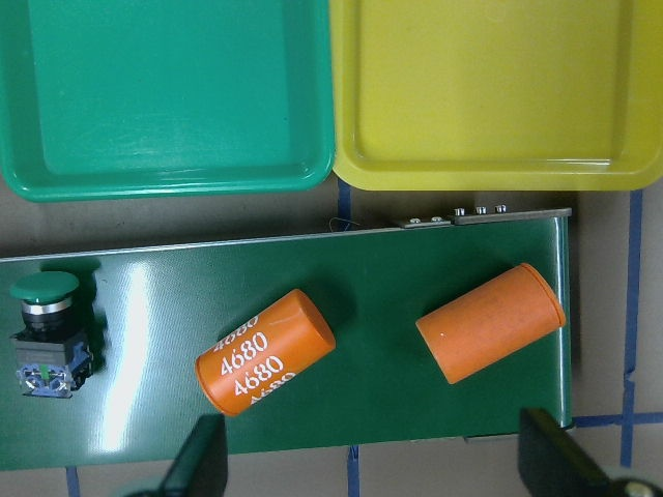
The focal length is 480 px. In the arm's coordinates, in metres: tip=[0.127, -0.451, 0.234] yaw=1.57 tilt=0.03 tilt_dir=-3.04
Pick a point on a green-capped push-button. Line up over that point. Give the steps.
Green-capped push-button: pixel (47, 287)
Where the gripper would land: (353, 317)
Gap right in the picture ≈ -0.202 m
Gap up in the picture ≈ 0.027 m
Picture right, in the arm's axes = (cos(yaw), sin(yaw)) = (cos(1.57), sin(1.57)) = (0.001, 1.000)
Picture up, in the arm's axes = (-sin(yaw), cos(yaw)) = (-1.000, 0.001)
Move = gap right · picture right + gap up · picture up = -0.202 · (0.001, 1.000) + 0.027 · (-1.000, 0.001) = (-0.027, -0.202) m
New position = tip + move = (0.127, -0.451) + (-0.027, -0.202) = (0.100, -0.653) m
Distance to move = √((-0.027)² + (-0.202)²) = 0.204 m
Lined up already (within 0.02 m)? 0.204 ≥ 0.02, so no
